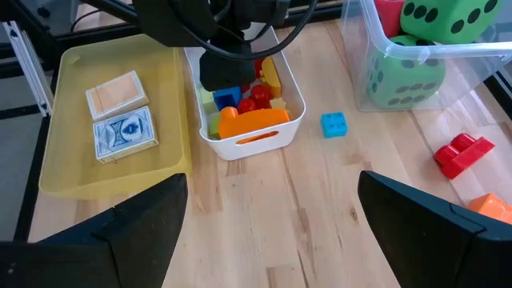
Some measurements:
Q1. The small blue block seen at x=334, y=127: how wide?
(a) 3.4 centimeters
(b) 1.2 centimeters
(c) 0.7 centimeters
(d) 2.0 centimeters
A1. (a)

